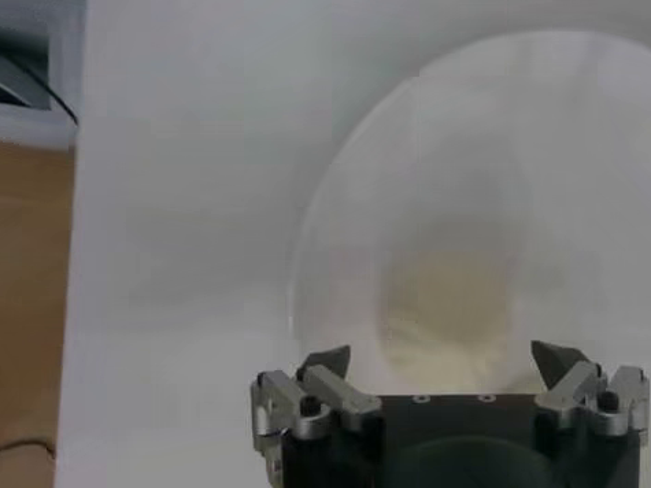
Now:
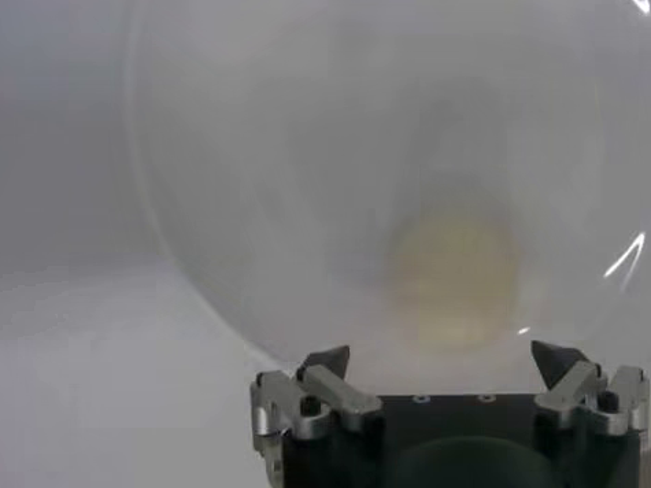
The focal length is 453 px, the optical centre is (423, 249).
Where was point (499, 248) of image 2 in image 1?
hidden
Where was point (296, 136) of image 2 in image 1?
[426, 300]
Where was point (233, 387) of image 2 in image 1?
out of view
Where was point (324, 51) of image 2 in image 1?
[464, 227]
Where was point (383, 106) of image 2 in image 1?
[507, 279]
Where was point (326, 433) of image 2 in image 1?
on the gripper
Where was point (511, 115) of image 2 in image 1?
[623, 296]
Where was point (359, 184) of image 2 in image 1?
[474, 347]
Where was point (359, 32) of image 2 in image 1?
[498, 212]
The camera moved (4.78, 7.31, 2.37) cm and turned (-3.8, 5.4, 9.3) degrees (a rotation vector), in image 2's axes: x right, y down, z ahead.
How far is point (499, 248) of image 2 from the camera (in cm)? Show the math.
Match in image 1: hidden, so can't triangulate
Depth by eye: about 28.6 cm
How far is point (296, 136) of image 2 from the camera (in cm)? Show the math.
Match in image 1: (426, 300)
Lens distortion: small
Without the rotation = (426, 300) rotated by (3.8, -5.4, -9.3) degrees = (389, 272)
Parallax in y = 272 - 136 = 136 px
Pixels from centre = 272 - 249 = 23 px
Depth = (focal length * move down - pixels from centre * move ahead) / parallax = (453 * 7.31 - 23 * 2.37) / 136 = (3311.43 - 54.51) / 136 = 3256.92 / 136 = 23.9 cm
